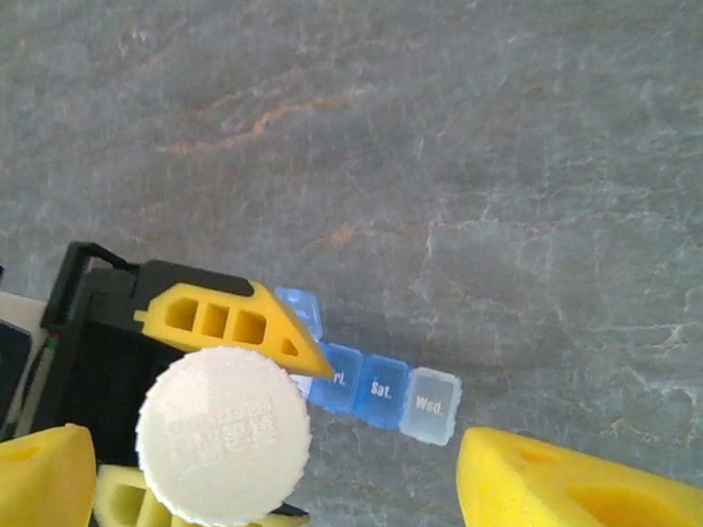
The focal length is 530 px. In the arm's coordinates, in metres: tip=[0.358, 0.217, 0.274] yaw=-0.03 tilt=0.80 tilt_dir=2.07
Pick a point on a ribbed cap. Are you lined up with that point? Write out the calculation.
Ribbed cap: pixel (222, 438)
Going straight down, the gripper lands at: (473, 392)
Error right in the image ≈ -0.026 m
Error up in the image ≈ -0.002 m
Image right, in the arm's axes = (cos(yaw), sin(yaw)) = (cos(-0.03), sin(-0.03)) = (1.000, -0.030)
Image up, in the arm's axes = (-sin(yaw), cos(yaw)) = (0.030, 1.000)
Move = error right × image right + error up × image up = -0.026 × (1.000, -0.030) + (-0.002) × (0.030, 1.000) = (-0.026, -0.001) m
New position = tip + move = (0.358, 0.217) + (-0.026, -0.001) = (0.332, 0.216) m
Length of the move = √((-0.026)² + (-0.001)²) = 0.026 m
Lined up (within 0.02 m)? 0.026 ≥ 0.02, so no
